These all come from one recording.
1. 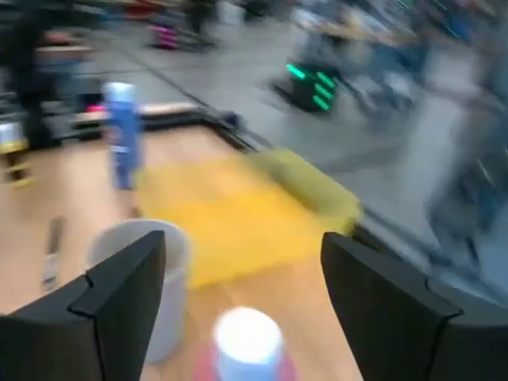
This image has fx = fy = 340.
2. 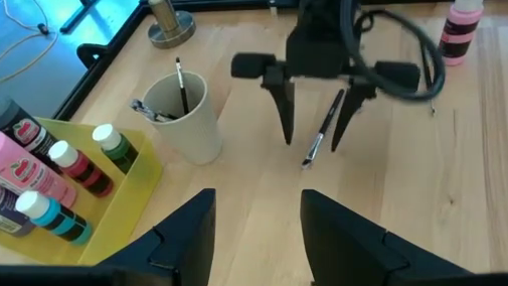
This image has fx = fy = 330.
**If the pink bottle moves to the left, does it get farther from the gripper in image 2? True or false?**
false

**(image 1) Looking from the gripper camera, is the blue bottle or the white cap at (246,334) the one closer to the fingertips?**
the white cap

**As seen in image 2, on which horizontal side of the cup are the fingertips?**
right

